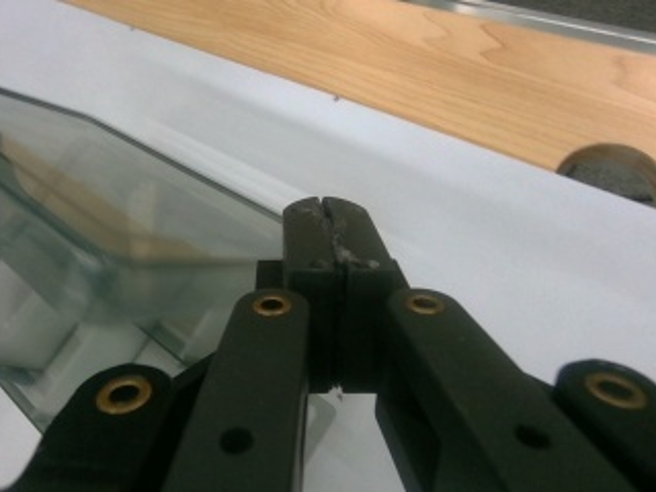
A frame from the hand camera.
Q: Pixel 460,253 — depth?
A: The scene depth at pixel 460,253 is 22.2 cm.
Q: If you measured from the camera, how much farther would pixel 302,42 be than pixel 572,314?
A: Depth-wise, pixel 302,42 exceeds pixel 572,314 by 12.6 cm.
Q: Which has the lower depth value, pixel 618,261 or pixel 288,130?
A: Of pixel 618,261 and pixel 288,130, the shallower in depth is pixel 618,261.
